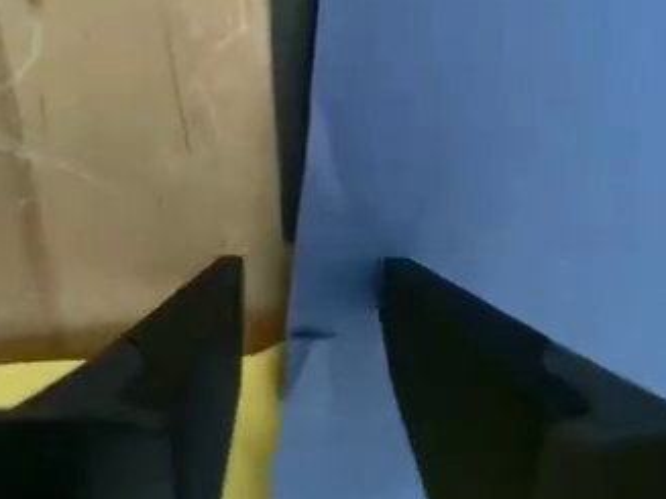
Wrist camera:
alignment offset from the gripper's centerline to the blue sheet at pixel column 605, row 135: 49 mm right, 24 mm up
remaining end effector advance to the blue sheet: 9 mm
